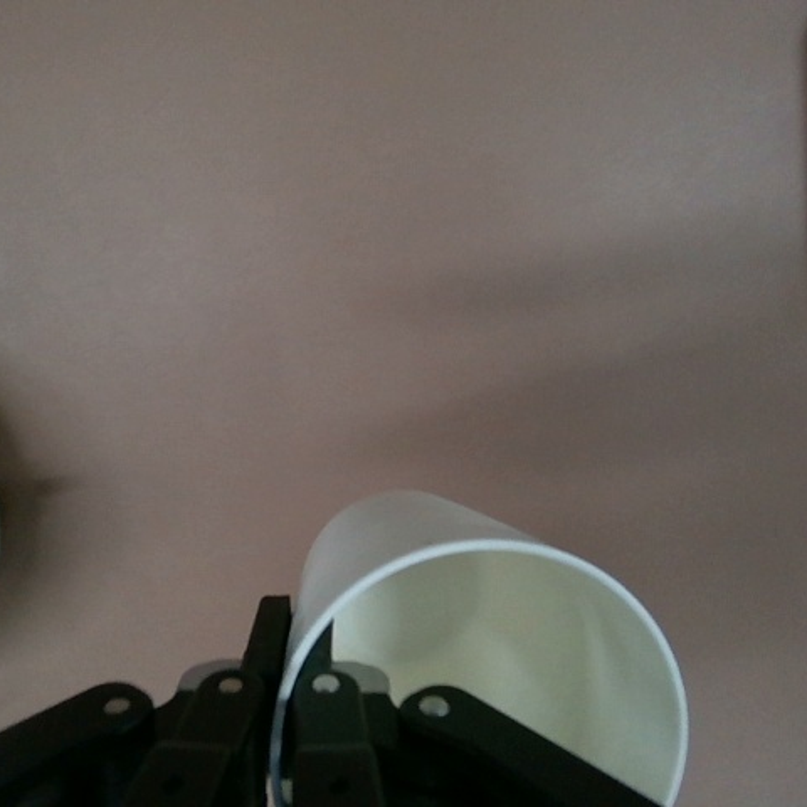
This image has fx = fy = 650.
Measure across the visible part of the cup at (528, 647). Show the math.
Actual span ≈ 7.8 cm
Edge pixels: (288, 647), (670, 648)
Span in pixels = √((670 - 288)² + (648 - 647)²) = 382 px
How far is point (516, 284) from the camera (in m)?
0.442
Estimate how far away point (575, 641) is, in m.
0.178
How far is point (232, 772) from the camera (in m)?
0.093
